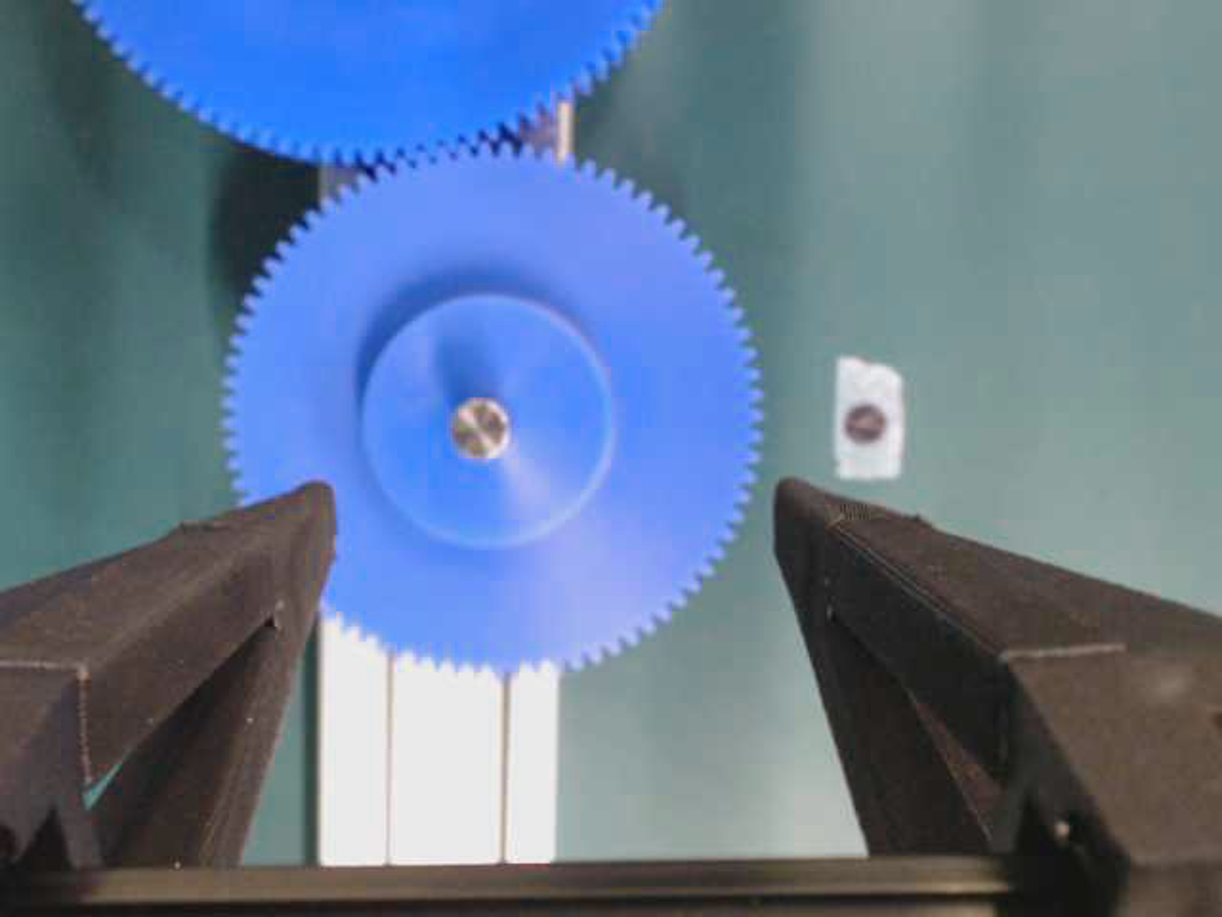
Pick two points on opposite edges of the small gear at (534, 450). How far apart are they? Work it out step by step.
Actual size: about 12.0 cm
Edge pixels: (338, 201), (665, 617)
Size in pixels = sqrt((665 - 338)^2 + (617 - 201)^2) = 529 px
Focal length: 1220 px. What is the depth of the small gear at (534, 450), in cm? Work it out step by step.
Depth = focal length * actual size / size in pixels = 1220 * 12.0 / 529 = 27.7 cm
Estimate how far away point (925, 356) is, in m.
0.32
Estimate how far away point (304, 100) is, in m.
0.28
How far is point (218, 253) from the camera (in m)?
0.32
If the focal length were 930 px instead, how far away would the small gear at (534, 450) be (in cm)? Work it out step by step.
Depth = focal length * actual size / size in pixels = 930 * 12.0 / 529 = 21.1 cm
